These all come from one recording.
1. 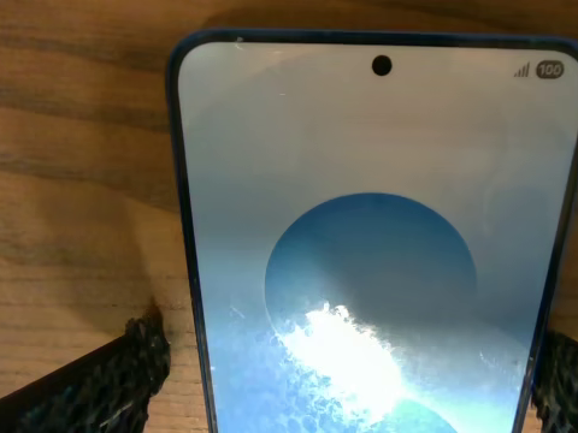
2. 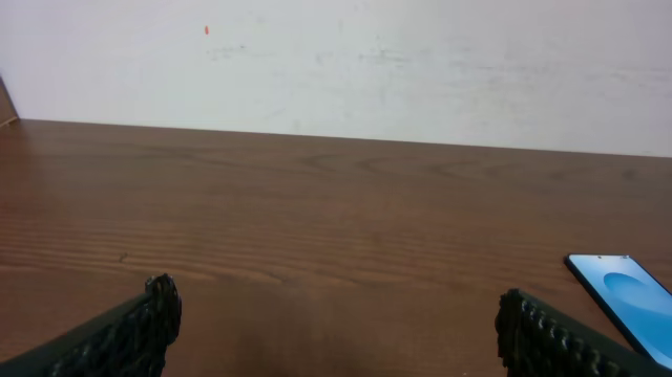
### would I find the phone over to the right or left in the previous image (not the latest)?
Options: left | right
right

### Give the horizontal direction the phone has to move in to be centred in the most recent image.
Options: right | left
left

